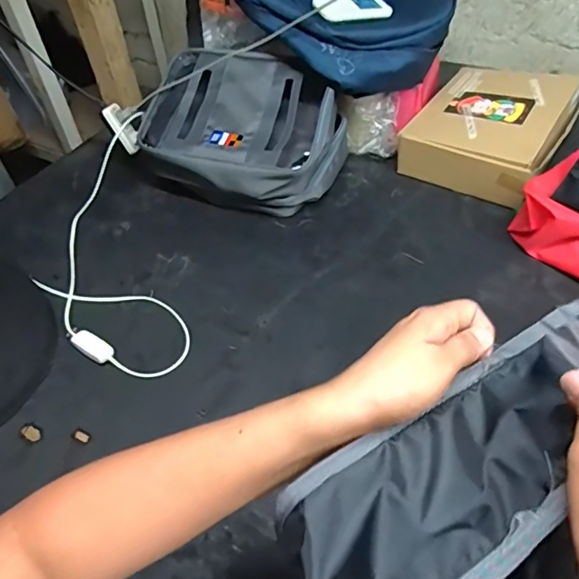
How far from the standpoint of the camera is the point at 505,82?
855 millimetres

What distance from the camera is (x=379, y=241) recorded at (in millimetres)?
732

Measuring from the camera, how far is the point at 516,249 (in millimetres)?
693

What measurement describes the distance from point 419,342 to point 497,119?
2.056ft

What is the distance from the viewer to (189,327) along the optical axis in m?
0.632

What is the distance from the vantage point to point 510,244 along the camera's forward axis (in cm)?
69.9

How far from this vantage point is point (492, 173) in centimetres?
72.6

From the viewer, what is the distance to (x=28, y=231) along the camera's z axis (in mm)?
745

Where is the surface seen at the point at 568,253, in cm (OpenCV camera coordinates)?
(36.6, -4.7, 65.0)

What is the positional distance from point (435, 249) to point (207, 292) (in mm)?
329

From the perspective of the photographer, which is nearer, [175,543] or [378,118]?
[175,543]

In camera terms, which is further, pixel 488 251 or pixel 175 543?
pixel 488 251

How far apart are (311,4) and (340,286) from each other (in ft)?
1.374

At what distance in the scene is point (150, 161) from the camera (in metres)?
0.840

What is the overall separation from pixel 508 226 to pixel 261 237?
0.359 m

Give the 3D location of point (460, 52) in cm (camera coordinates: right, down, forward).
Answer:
(39.0, -53.8, 113.1)

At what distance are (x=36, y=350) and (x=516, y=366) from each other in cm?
53.0

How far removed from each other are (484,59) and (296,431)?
112.9cm

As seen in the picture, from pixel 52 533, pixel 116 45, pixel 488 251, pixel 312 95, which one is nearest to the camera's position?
pixel 52 533

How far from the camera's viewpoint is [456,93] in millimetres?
857

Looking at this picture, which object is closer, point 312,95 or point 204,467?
point 204,467

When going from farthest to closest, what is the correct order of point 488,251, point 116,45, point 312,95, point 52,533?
point 116,45 → point 312,95 → point 488,251 → point 52,533

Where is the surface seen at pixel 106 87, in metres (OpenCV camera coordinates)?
(-0.432, -0.475, 1.180)
